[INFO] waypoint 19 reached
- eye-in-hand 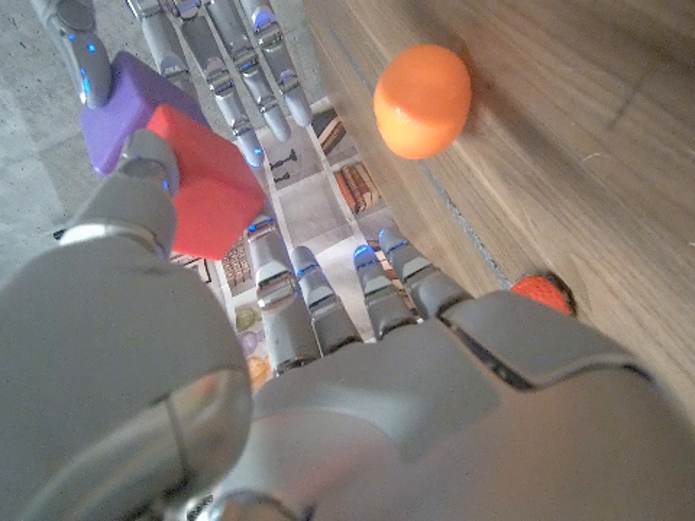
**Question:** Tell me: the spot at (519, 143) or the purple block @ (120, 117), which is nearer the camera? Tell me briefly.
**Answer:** Closer: the purple block @ (120, 117)

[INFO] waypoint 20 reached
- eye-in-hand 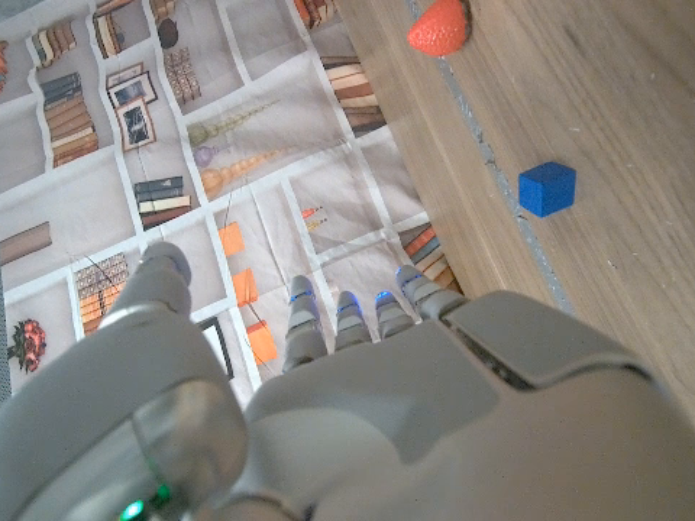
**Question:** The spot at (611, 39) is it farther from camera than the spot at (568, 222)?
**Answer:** no

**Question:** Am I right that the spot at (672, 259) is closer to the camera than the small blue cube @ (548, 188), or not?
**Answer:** yes

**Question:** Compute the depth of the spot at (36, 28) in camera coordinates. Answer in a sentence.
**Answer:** I'd estimate 775 mm.

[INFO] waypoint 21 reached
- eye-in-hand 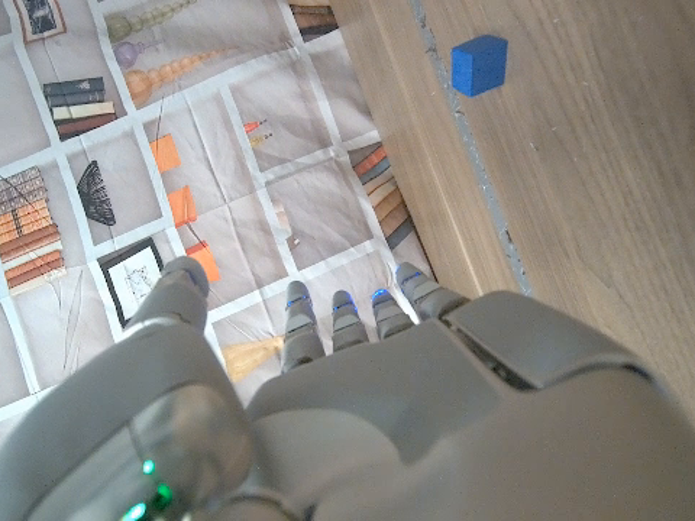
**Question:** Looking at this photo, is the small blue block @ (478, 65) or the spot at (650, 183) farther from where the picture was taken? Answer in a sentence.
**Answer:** The small blue block @ (478, 65) lies farther out.

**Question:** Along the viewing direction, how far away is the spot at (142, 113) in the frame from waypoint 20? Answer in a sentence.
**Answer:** The depth is 688 mm.

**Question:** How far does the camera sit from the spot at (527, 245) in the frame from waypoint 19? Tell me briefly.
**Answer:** Around 258 mm.

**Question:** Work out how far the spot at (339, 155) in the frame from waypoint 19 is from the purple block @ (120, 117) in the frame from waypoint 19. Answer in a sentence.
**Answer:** The distance is about 718 mm.

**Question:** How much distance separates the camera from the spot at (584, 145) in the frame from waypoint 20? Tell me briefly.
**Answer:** Roughly 215 mm.

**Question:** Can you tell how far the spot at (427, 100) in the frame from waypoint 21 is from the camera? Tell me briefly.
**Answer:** 345 mm from the camera.

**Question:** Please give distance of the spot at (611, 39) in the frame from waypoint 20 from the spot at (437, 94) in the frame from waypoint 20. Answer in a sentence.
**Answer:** It comes to 225 mm.

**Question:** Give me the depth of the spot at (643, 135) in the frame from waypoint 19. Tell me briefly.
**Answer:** About 145 mm from the camera.

